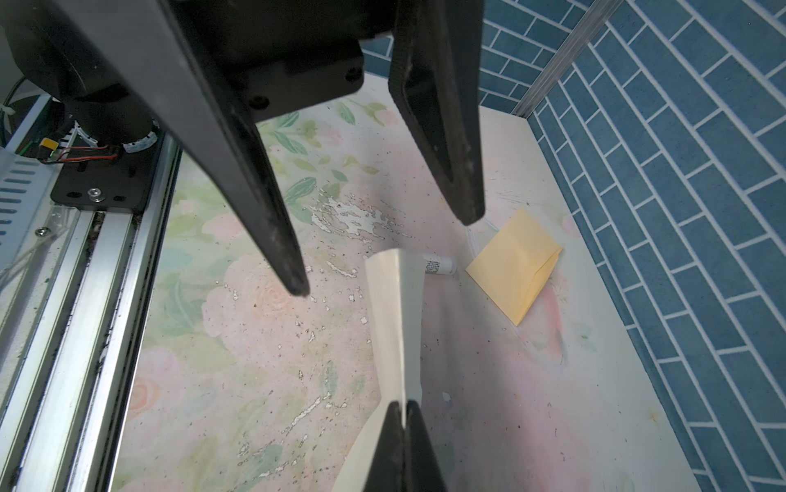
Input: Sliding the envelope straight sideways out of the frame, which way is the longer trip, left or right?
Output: left
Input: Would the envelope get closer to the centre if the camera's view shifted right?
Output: yes
